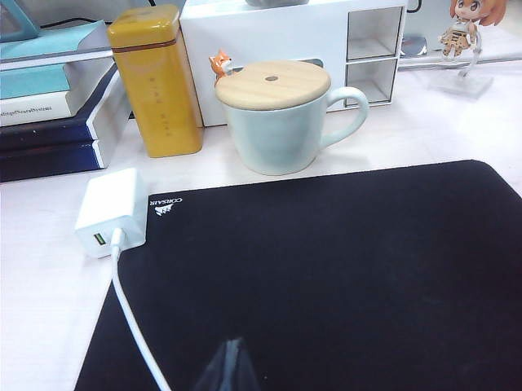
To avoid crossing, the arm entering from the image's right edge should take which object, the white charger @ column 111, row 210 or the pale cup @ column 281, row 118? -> the pale cup
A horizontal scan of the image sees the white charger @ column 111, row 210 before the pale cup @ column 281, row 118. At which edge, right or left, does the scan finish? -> right
